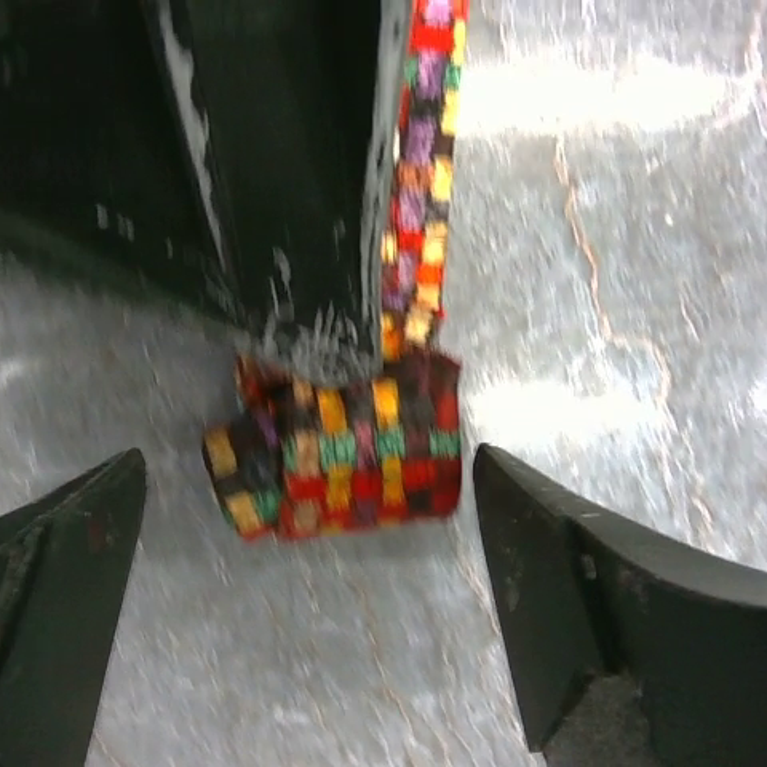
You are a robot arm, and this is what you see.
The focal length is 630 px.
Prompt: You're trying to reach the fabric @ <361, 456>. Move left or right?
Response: Right.

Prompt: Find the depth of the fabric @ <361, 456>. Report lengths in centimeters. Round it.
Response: 13 cm.

